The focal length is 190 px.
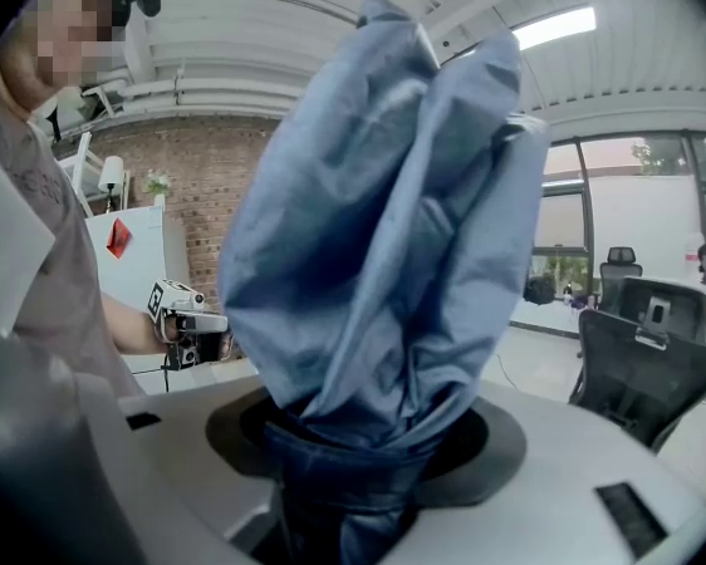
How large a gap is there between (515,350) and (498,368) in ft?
1.63

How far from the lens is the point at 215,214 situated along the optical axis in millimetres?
1328

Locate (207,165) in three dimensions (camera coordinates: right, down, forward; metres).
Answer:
(-1.233, -0.967, 1.218)

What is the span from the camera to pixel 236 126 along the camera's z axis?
126.5 centimetres

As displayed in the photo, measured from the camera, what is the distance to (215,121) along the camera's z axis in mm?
1159

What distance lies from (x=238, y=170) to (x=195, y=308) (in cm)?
165.1

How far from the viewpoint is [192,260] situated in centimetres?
128.1

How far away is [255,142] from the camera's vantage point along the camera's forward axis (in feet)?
4.54

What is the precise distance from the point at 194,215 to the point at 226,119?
3.057 feet

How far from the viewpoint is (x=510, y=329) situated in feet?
7.31

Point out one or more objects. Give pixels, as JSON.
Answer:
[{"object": "cloth", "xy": [385, 229]}]

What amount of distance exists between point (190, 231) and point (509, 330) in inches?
150.94

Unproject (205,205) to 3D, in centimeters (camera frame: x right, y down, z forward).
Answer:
(-121.6, -61.6, 127.2)

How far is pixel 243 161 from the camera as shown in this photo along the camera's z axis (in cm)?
136.4

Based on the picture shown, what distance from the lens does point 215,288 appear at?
140.0cm
